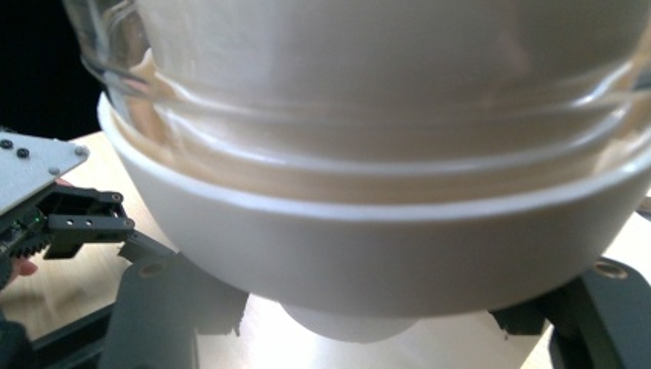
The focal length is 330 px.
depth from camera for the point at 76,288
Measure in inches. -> 10 inches.
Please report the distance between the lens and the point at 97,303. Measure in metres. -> Its depth is about 0.23 metres.
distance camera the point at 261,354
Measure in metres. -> Depth: 0.21 metres.
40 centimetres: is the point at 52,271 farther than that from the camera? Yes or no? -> no
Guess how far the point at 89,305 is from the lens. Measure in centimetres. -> Around 23 centimetres.
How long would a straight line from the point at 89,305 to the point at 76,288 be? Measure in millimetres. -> I get 22 millimetres.
